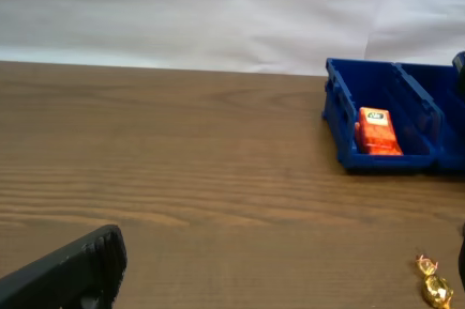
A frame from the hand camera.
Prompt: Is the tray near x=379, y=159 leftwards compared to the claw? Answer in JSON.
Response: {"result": false}

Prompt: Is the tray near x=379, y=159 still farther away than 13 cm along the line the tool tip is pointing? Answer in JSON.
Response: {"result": true}

